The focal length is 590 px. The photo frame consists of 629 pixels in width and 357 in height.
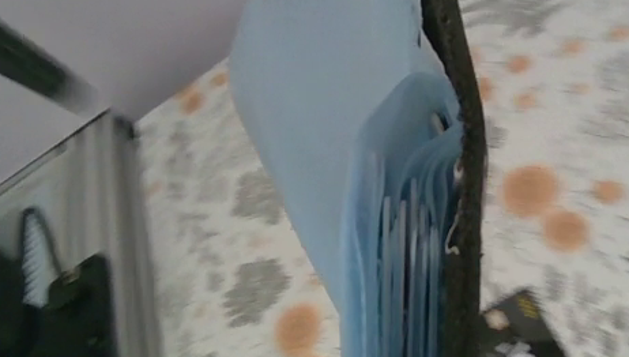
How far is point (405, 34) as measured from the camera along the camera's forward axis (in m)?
0.079

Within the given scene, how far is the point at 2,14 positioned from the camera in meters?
0.634

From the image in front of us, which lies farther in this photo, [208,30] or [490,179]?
[208,30]

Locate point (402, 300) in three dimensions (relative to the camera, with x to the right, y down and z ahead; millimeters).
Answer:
(10, 14, 66)

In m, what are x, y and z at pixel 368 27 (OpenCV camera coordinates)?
(0.008, -0.021, 0.084)

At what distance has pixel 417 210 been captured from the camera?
0.068 meters

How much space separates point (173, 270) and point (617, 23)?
1.388 feet

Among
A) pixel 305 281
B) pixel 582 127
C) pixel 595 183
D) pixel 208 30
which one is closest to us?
pixel 595 183

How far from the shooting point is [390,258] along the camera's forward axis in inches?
2.63

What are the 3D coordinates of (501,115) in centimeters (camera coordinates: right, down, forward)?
(14.3, -4.8, 43.1)

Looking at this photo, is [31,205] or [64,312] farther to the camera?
[31,205]

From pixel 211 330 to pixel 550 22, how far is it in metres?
0.367

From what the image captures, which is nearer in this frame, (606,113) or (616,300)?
(616,300)

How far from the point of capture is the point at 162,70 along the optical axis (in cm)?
71.3

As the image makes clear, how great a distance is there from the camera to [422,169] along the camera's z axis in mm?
69

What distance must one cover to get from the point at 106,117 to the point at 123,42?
10.1 centimetres

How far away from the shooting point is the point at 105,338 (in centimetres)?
52.1

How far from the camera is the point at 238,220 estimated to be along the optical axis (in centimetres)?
52.9

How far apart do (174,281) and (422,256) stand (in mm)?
492

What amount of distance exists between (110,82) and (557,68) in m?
0.503

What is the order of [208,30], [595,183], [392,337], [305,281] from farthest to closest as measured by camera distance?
[208,30]
[305,281]
[595,183]
[392,337]

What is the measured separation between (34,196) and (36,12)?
0.211 meters

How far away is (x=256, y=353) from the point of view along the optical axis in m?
0.445
